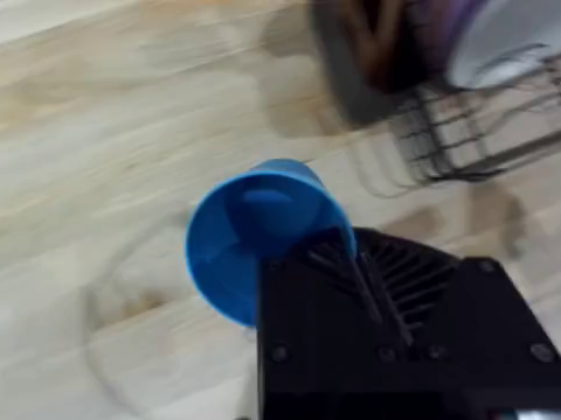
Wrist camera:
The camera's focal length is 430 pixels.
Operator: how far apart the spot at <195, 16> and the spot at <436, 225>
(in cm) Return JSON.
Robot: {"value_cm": 34.3}
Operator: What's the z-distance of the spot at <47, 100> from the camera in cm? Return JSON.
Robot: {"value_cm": 43.1}
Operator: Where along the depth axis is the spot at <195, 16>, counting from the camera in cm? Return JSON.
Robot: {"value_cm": 46.1}
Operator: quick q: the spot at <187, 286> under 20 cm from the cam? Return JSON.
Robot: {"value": false}
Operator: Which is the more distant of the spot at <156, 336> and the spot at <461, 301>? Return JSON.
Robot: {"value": "spot at <156, 336>"}
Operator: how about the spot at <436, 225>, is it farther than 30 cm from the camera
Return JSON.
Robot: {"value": true}
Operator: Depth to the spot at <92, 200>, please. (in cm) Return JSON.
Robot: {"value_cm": 42.3}
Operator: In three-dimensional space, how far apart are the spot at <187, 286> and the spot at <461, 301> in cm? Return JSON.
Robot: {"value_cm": 32.0}
